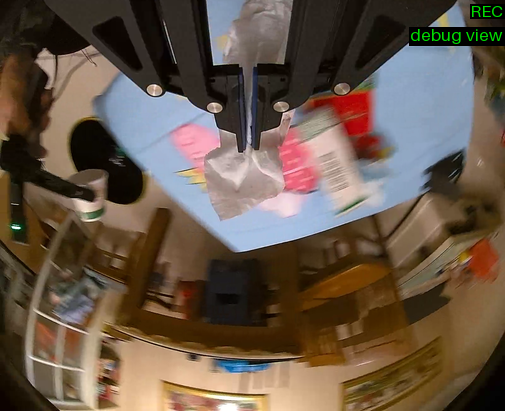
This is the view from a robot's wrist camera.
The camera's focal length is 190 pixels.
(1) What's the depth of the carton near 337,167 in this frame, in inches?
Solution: 8 in
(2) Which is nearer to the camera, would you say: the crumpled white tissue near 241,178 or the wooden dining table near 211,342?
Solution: The crumpled white tissue
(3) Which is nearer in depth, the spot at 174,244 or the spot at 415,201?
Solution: The spot at 415,201
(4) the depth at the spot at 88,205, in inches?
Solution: 9 in
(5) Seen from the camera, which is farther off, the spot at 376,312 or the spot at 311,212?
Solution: The spot at 376,312
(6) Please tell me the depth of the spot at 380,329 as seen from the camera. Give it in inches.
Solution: 26 in
